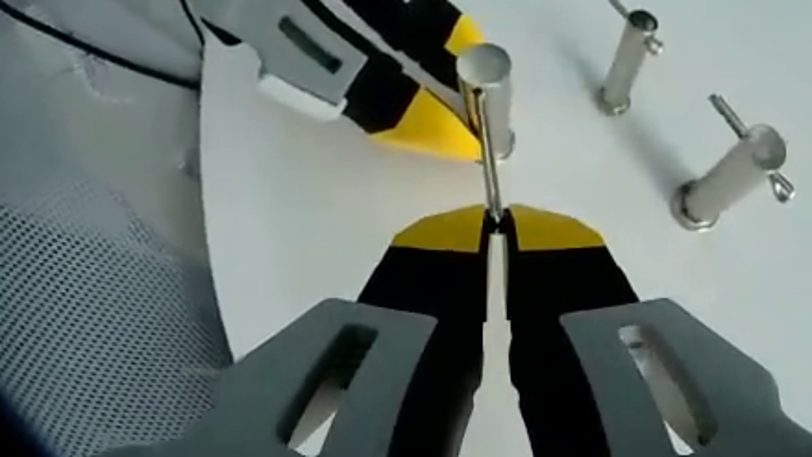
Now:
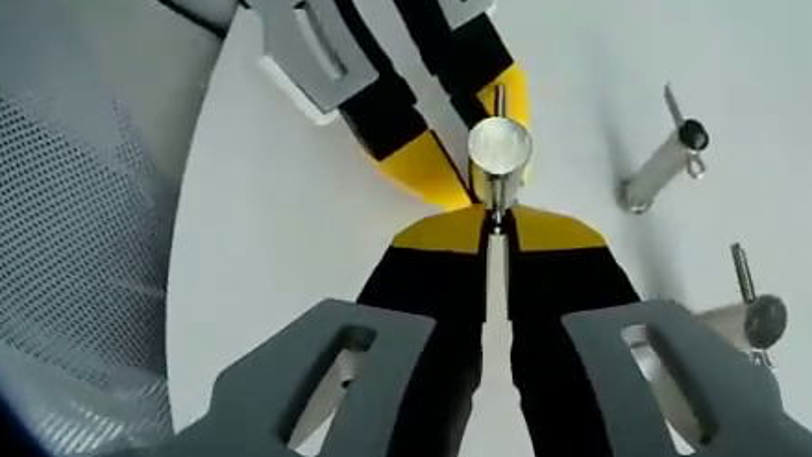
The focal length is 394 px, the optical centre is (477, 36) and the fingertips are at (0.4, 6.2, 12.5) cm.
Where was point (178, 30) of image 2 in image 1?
[155, 95]
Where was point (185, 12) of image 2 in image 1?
[160, 74]
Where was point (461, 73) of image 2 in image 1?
[424, 39]
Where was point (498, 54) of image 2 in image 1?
[449, 10]
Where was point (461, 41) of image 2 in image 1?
[417, 11]
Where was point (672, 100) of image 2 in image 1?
[616, 1]
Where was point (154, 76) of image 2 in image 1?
[145, 146]
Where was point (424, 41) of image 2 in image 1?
[383, 26]
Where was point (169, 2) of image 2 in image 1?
[143, 69]
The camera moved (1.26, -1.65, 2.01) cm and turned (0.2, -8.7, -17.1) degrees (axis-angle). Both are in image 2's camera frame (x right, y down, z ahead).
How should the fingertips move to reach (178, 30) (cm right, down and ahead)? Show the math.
In image 1: (155, 95)
Lens distortion: too large to triangulate
Estimated depth: about 20.2 cm
Right of the camera: about -19.4 cm
Down from the camera: about -0.4 cm
From the fingertips = (right, down, depth) - fingertips = (-19.4, -0.4, 20.2) - (0.4, 6.2, 12.5) = (-19.8, -6.6, 7.7) cm
If I closed now, would that point be between the fingertips? no
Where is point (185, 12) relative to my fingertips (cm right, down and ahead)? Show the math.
In image 1: (160, 74)
Lens distortion: too large to triangulate
Estimated depth: about 21.2 cm
Right of the camera: about -19.7 cm
Down from the camera: about -1.7 cm
From the fingertips = (right, down, depth) - fingertips = (-19.7, -1.7, 21.2) - (0.4, 6.2, 12.5) = (-20.1, -7.9, 8.7) cm
If I closed now, would that point be between the fingertips? no
